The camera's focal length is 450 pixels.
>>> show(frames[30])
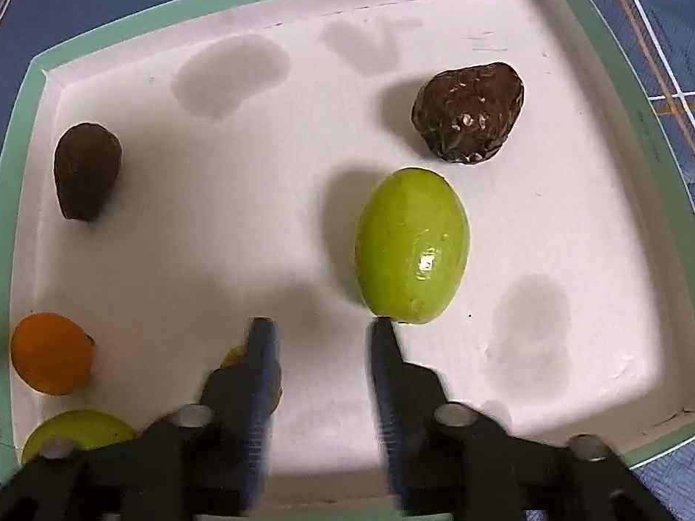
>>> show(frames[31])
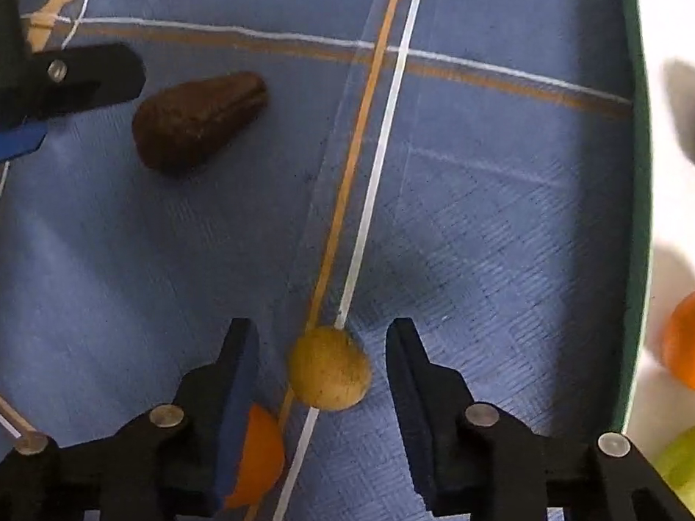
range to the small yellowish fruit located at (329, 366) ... 13 cm.
